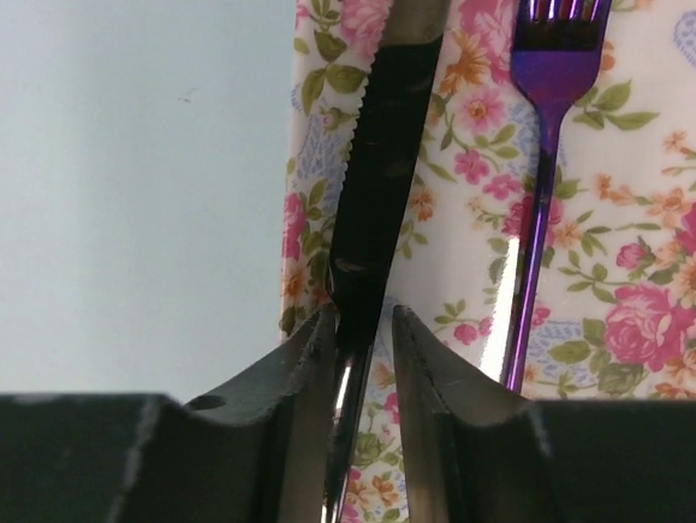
the floral mat near [688, 150] camera range = 13 centimetres
the knife near [380, 150] distance from viewpoint = 13 centimetres
larger camera distance the fork near [542, 114] or the spot at [367, 304] = the spot at [367, 304]
the spot at [335, 477] / the spot at [149, 227] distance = 11 centimetres
depth of the spot at [54, 59] = 14 centimetres
